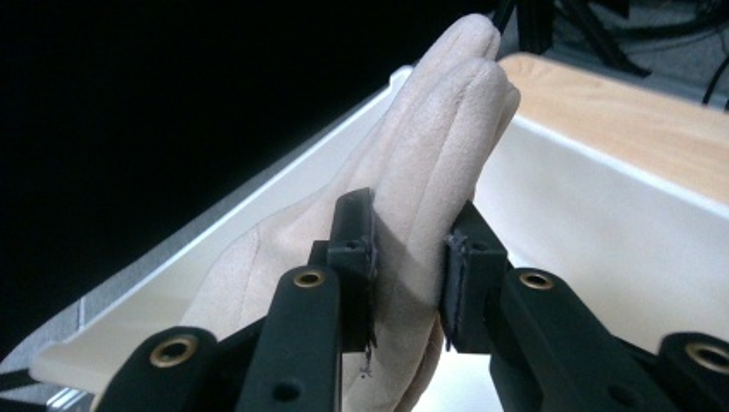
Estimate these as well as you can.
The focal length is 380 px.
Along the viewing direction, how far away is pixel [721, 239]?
~13.2 cm.

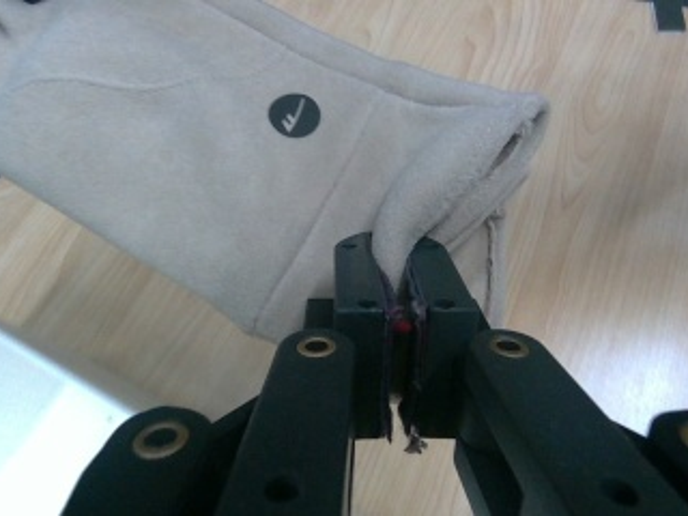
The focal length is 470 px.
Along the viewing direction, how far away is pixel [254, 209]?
~14.9 cm.

